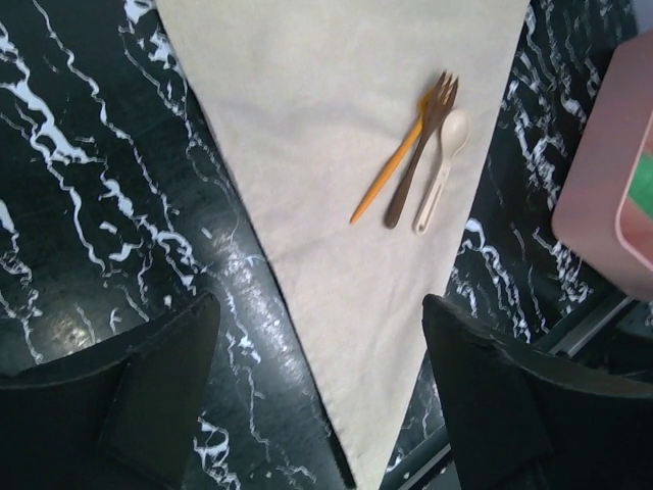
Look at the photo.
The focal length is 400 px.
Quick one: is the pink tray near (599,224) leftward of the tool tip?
No
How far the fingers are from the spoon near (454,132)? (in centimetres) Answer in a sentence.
The distance from the fingertips to the spoon near (454,132) is 31.5 centimetres.
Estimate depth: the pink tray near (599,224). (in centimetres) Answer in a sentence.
The z-distance from the camera to the pink tray near (599,224) is 42.0 centimetres.
